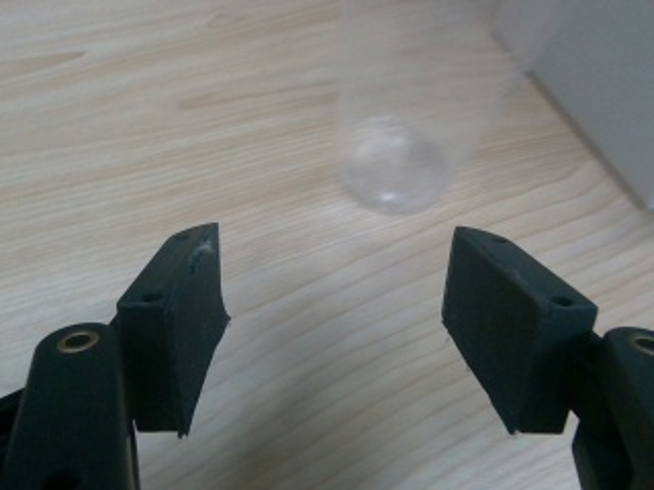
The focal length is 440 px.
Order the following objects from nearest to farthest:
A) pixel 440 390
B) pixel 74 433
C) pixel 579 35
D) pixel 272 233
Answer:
pixel 74 433 → pixel 440 390 → pixel 272 233 → pixel 579 35

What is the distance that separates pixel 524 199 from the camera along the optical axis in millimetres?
184

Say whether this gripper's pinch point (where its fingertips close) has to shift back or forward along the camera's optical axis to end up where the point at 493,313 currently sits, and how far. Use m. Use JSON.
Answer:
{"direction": "back", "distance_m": 0.026}

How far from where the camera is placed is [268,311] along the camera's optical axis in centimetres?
14.8

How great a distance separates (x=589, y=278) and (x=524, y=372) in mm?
109

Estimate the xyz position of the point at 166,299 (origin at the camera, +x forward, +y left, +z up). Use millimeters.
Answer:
(71, 26, -9)

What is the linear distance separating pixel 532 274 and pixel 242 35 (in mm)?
196

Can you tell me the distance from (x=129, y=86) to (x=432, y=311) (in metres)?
0.163

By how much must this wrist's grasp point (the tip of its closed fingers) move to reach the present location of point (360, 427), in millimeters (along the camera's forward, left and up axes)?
(19, -8, -48)

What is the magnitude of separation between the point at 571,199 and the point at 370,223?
0.084m

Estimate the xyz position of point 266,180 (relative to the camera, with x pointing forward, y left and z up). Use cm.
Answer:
(17.6, 2.4, 2.6)

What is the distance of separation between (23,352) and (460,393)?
138 mm

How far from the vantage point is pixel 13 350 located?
131mm

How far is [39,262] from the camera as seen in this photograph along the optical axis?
147mm

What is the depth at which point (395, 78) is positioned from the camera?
12.4 centimetres

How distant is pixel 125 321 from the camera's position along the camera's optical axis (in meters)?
0.069

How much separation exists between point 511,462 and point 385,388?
40mm

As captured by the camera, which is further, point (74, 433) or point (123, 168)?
point (123, 168)

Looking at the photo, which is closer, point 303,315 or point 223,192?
point 303,315

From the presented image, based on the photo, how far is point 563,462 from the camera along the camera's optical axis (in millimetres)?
133

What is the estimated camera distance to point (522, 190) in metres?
0.186

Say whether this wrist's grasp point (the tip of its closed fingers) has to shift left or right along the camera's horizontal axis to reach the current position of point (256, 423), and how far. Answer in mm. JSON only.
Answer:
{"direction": "left", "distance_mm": 23}

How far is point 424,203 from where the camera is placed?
0.171 meters

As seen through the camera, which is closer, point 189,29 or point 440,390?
point 440,390

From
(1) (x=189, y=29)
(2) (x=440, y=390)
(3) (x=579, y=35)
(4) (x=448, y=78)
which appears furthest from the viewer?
(1) (x=189, y=29)

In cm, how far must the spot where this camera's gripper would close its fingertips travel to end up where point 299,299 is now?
4.1

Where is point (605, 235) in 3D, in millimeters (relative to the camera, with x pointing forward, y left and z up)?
(178, -107, 4)
